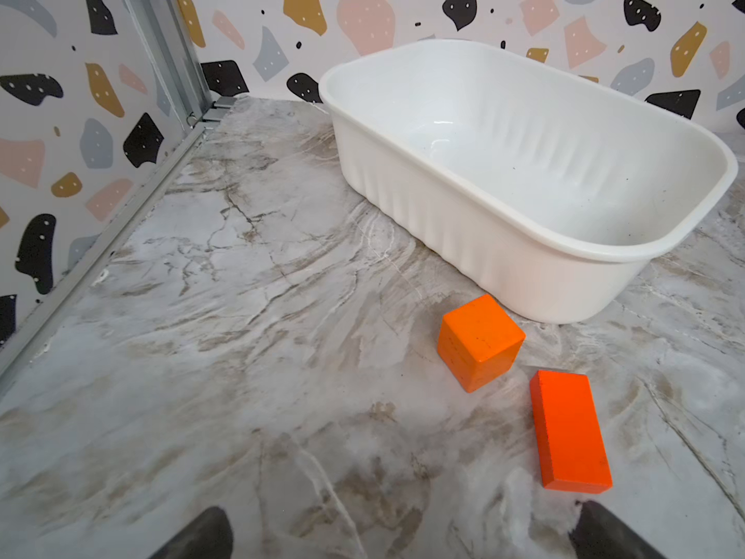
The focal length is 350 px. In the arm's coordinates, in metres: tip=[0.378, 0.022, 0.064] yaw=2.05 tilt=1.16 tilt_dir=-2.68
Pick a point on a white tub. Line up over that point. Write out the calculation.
White tub: pixel (549, 180)
Going straight down, the gripper lands at: (399, 555)
Error right in the image: about 0.123 m
Error up in the image: about 0.248 m
Image right, in the arm's axes = (cos(yaw), sin(yaw)) = (cos(2.05), sin(2.05)) = (-0.461, 0.887)
Image up, in the arm's axes = (-sin(yaw), cos(yaw)) = (-0.887, -0.461)
Move = error right * image right + error up * image up = 0.123 * (-0.461, 0.887) + 0.248 * (-0.887, -0.461) = (-0.277, -0.005) m
Target = tip + move = (0.378, 0.022) + (-0.277, -0.005) = (0.101, 0.017) m
Length of the move = sqrt((-0.277)^2 + (-0.005)^2) = 0.277 m
Lined up already (within 0.02 m)? 0.277 >= 0.02, so no
